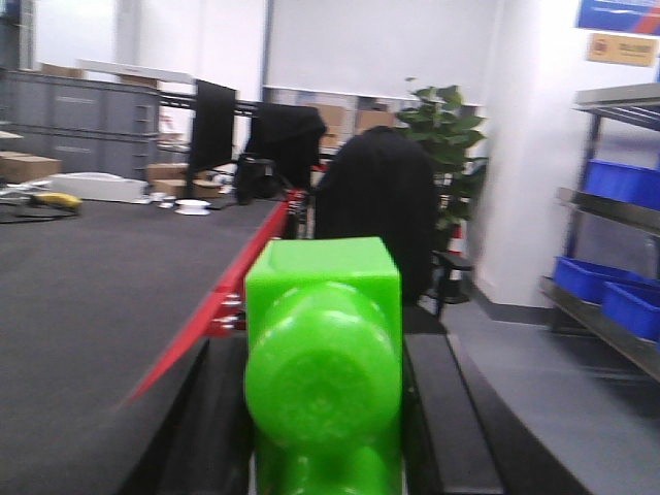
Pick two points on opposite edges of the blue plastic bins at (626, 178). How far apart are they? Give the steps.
Physical size ≈ 16.6 cm
Endpoints: (621, 201), (629, 165)
Size in the image = √((629 − 621)² + (201 − 165)²) = 37 px
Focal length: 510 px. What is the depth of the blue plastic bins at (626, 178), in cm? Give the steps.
Depth = focal length × physical size ÷ size in the image = 510 × 16.6 ÷ 37 = 228.8 cm
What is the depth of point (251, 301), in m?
0.104
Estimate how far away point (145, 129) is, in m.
2.250
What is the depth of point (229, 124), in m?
2.077
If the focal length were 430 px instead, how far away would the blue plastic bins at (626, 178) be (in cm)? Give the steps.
Depth = focal length × physical size ÷ size in the image = 430 × 16.6 ÷ 37 = 192.9 cm
